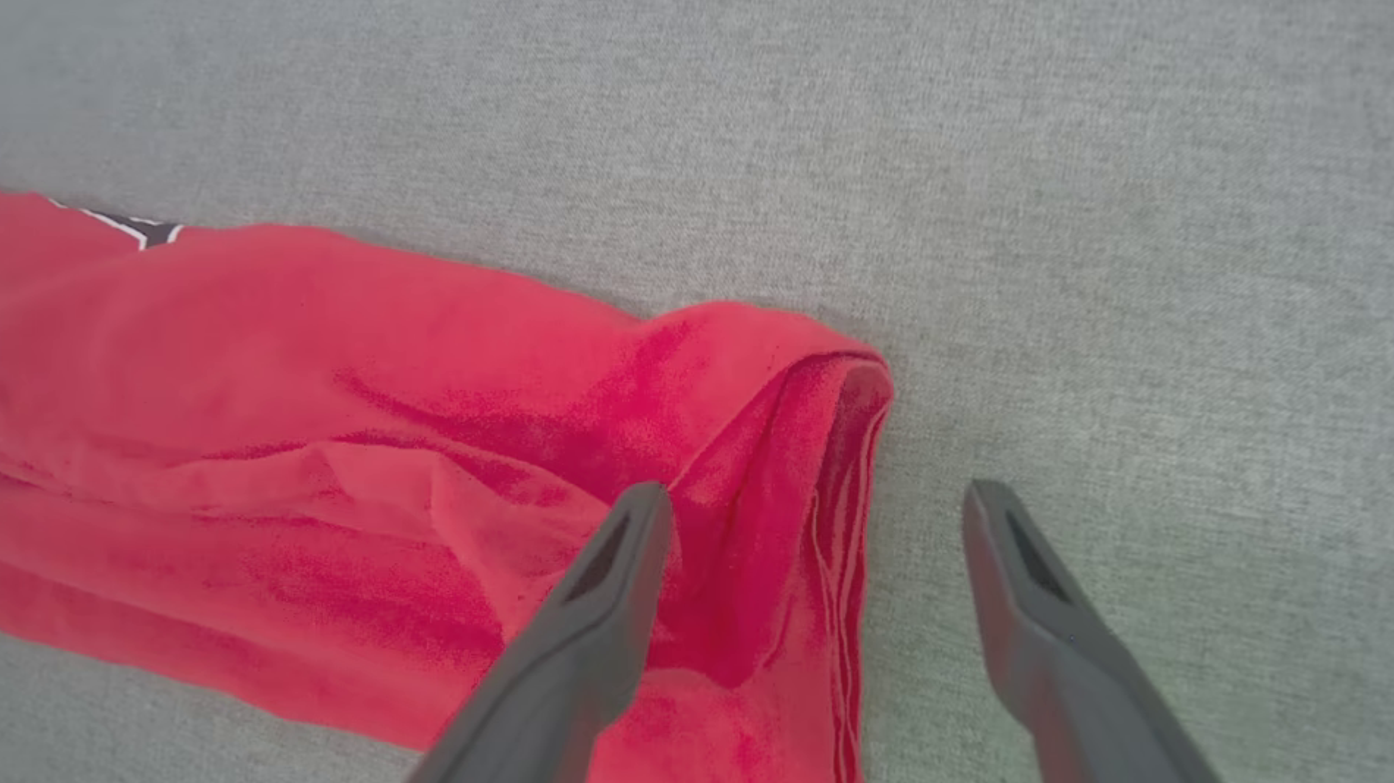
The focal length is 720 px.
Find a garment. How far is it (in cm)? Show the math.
Position in the image: (254, 449)
Endpoints: (321, 723), (406, 254)
Size in pixels = √((406 - 321)² + (723 - 254)²) = 477 px
Real size ≈ 12.1 cm
Distance from the camera = focal length · real size / size in pixels = 720 · 12.1 / 477 = 18.3 cm
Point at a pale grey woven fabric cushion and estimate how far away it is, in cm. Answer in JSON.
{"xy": [1220, 138], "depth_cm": 17.3}
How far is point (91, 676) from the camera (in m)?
0.216
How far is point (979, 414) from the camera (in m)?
0.166
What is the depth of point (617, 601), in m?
0.082
